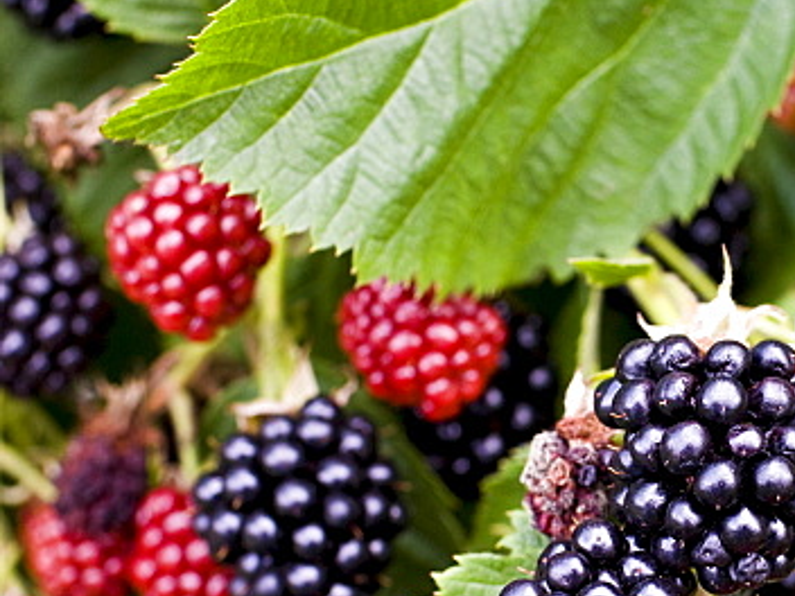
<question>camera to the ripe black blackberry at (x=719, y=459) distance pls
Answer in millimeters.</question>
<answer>Somewhere near 225mm.</answer>
